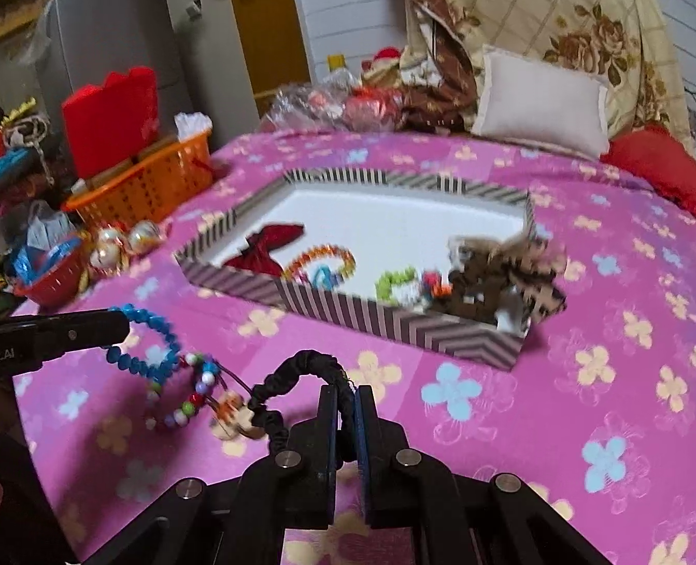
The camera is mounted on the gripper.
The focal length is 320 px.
At what distance from the camera does the surface at 220,226 appear, in millimeters? Format: JSON
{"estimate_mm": 354}
Give me the direct distance from the surface at 143,381 to the black scrunchie at 304,366. (in millimeters) Format: JSON
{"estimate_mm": 177}
Tell me the distance between the camera and the black scrunchie at 304,366. (in millimeters) Format: JSON
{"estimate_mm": 144}
Work out how far the surface at 348,421 is from the camera's viewpoint. (in millimeters) Format: JSON
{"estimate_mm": 106}
Estimate the distance between the camera and the surface at 143,381. (in millimeters) Format: JSON
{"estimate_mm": 222}
I want to know how far the surface at 505,182 is from the camera. (in millimeters) Format: JSON
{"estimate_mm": 418}
What's the camera's distance to the surface at 353,216, in millimeters? Format: JSON
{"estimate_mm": 376}
